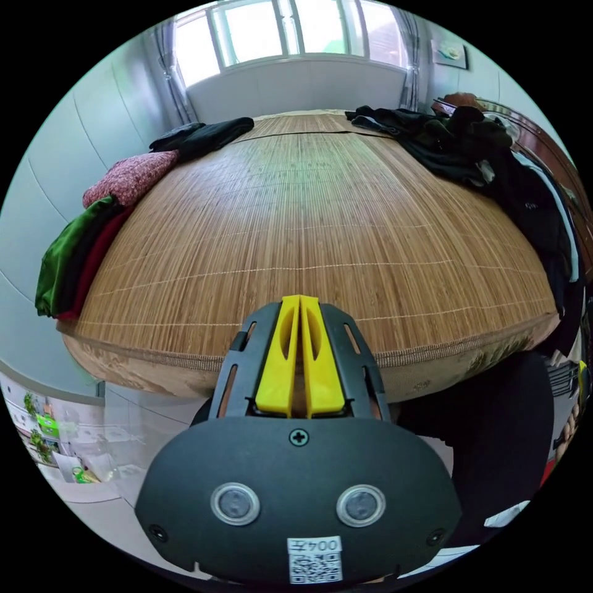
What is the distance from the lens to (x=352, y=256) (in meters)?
0.15

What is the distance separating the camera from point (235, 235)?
177 mm

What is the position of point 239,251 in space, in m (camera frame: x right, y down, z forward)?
(-0.061, -0.053, 0.166)

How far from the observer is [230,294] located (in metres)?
0.14

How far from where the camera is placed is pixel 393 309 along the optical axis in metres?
0.13

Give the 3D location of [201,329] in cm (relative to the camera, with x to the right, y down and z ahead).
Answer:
(-8.4, 2.2, 13.2)

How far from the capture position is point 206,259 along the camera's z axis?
165 mm

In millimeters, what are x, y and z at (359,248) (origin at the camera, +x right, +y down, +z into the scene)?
(56, -53, 156)

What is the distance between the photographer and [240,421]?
0.161 ft

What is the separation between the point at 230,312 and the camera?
0.13 meters

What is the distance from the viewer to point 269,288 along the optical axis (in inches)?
5.65

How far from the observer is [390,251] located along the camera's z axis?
0.15 metres
